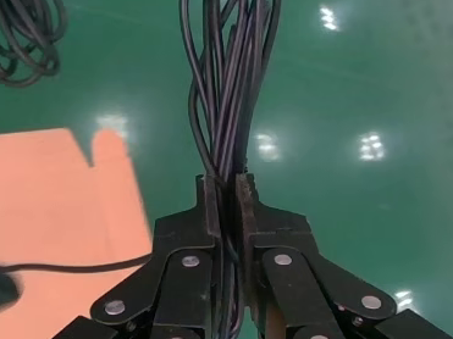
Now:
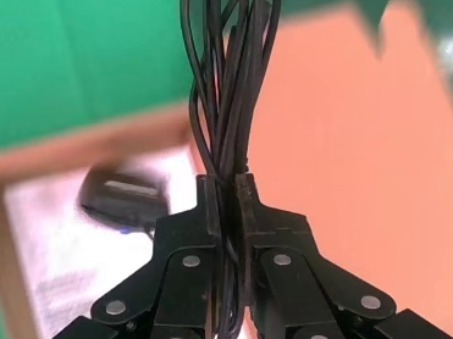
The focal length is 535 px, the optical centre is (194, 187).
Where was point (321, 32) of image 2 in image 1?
[36, 145]
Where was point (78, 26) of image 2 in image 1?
out of view
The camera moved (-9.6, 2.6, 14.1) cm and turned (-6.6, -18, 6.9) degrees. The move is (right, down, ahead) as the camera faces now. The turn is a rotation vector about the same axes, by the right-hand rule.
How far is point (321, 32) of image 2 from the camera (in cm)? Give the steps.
Match in image 1: (36, 145)
Lens distortion: small
Without the rotation = (36, 145) rotated by (6.6, 18, -6.9) degrees = (200, 94)
Disparity in x = 200 - 321 = -121 px
Pixels from centre = 200 - 194 = 6 px
Depth = (focal length · move right - pixels from centre · move ahead) / disparity = (535 · (-9.6) - 6 · 14.1) / (-121) = (-5136 - 84.6) / (-121) = -5220.6 / (-121) = 43.1 cm
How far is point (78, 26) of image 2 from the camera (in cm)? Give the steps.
Match in image 1: out of view, so can't triangulate
Depth ≈ 44.8 cm
